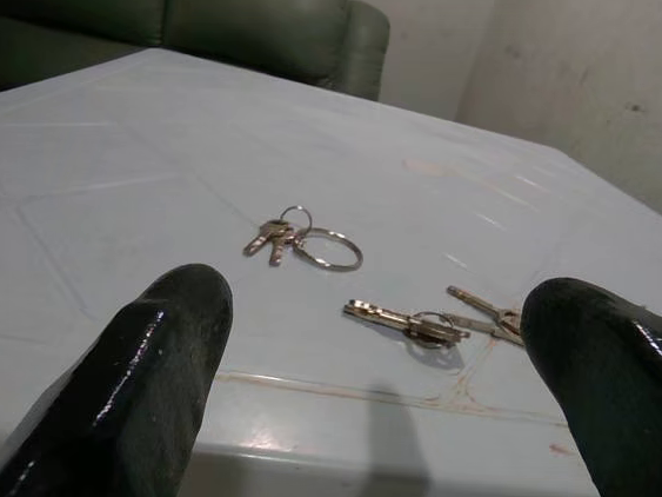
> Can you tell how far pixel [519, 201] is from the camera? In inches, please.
19.7
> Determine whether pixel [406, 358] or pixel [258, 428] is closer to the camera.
pixel [258, 428]
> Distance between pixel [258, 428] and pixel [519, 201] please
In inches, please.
16.8
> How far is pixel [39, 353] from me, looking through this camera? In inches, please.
6.2
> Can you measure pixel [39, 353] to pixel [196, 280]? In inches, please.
3.8
